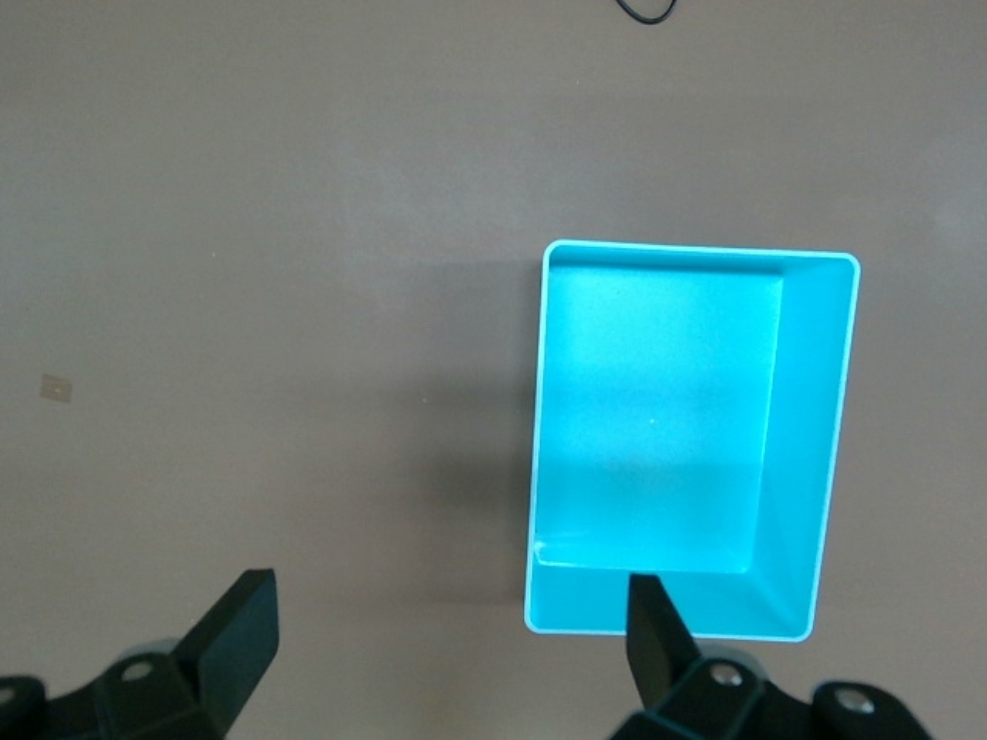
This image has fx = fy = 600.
Operator: Robot, how far are your fingertips from the bin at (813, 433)? Reply in plain English.
Robot: I'd put it at 43.1 centimetres.
